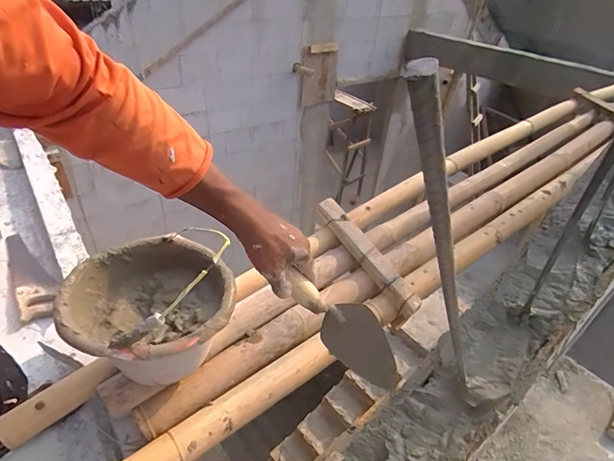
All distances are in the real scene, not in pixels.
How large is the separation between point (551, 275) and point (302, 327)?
20.54 inches

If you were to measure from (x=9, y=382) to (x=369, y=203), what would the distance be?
3.286 feet

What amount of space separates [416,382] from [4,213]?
66.57 inches

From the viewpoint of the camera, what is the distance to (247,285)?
96.3cm

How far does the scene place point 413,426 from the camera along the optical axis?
1.883 ft

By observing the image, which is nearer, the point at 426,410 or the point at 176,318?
the point at 426,410

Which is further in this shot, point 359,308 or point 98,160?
point 359,308

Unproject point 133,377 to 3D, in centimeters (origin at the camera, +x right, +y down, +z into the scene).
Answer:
(-33.3, 28.2, 71.0)

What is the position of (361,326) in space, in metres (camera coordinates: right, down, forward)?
(0.078, 0.137, 0.530)

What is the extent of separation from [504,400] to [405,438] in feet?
0.52

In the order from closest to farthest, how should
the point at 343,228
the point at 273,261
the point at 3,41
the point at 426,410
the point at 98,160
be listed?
1. the point at 3,41
2. the point at 98,160
3. the point at 273,261
4. the point at 426,410
5. the point at 343,228

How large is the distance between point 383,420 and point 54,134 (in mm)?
587

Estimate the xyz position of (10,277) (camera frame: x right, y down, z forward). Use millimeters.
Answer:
(-975, 154, 1219)

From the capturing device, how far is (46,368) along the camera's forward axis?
0.97 meters

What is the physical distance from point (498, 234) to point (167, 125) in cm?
112.0

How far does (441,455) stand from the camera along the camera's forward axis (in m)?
0.54

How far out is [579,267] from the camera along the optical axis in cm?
60.7

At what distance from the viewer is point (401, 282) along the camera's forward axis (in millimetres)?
964

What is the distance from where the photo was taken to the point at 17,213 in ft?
4.92

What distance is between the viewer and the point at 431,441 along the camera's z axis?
555mm

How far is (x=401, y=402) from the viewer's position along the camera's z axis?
59.3 centimetres

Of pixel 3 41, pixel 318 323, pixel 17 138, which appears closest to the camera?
pixel 3 41

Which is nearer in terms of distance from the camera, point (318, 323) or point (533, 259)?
point (533, 259)
